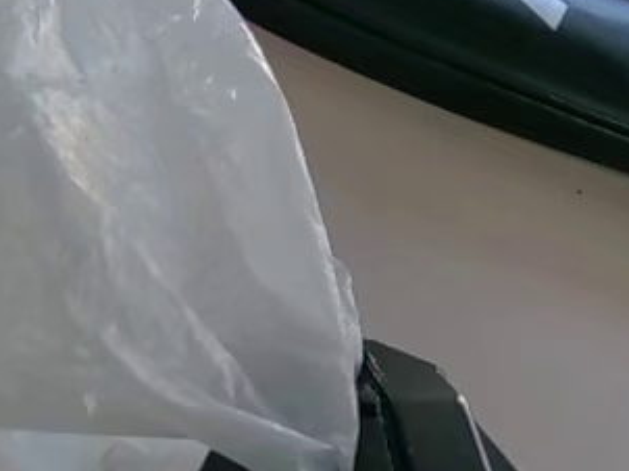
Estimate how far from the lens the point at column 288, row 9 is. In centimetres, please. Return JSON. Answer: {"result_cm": 29.5}
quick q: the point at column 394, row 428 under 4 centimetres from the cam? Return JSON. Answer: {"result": false}
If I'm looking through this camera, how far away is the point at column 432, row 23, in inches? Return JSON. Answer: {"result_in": 11.2}
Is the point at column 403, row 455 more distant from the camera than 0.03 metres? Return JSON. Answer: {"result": true}
